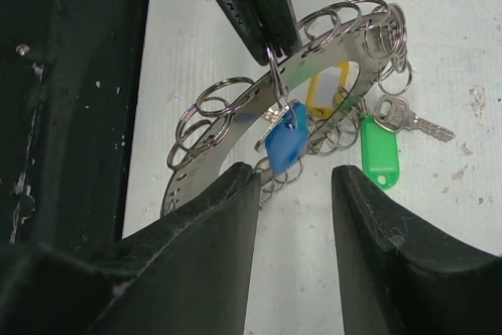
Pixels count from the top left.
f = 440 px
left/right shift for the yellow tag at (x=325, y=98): Right: 0.017 meters.
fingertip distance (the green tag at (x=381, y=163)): 0.139 meters.
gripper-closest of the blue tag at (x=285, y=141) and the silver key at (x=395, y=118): The blue tag.
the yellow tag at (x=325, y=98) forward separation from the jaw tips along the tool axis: 0.105 meters.
